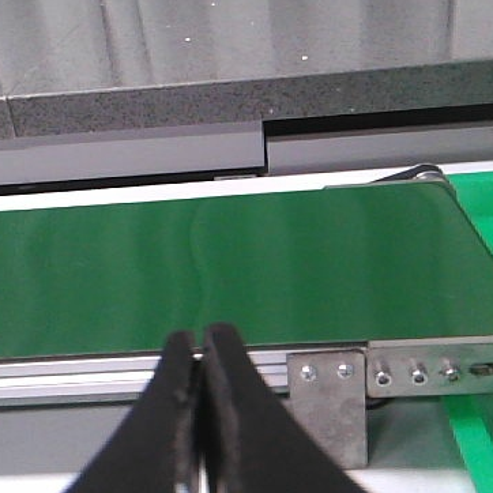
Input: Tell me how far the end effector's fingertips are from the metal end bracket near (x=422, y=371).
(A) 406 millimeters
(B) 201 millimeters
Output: B
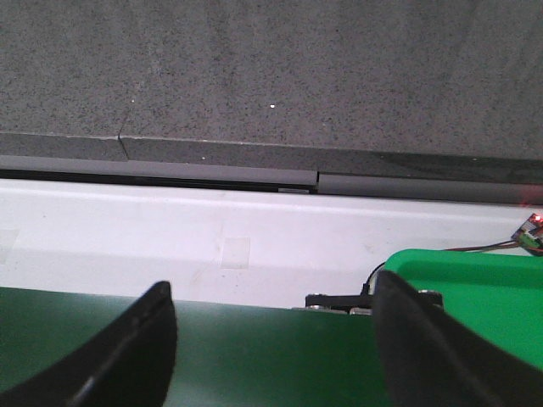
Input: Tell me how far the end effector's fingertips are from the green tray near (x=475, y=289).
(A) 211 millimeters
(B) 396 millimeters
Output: B
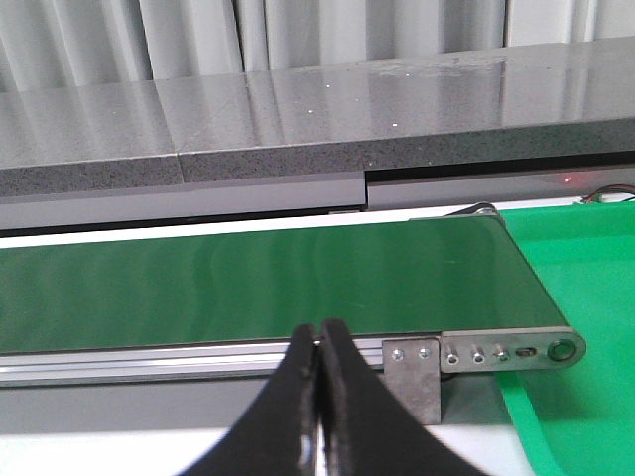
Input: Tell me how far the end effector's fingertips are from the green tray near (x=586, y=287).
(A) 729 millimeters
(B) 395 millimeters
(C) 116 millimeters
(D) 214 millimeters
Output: B
